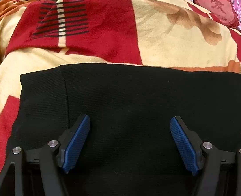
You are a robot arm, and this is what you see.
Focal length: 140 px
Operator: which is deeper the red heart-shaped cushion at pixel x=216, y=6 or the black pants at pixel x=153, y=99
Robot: The red heart-shaped cushion.
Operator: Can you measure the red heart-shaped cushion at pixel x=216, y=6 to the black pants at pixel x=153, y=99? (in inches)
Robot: 36.2 inches.
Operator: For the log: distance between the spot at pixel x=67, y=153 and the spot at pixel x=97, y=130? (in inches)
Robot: 1.8 inches.
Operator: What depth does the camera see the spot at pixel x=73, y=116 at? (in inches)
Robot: 4.7 inches.
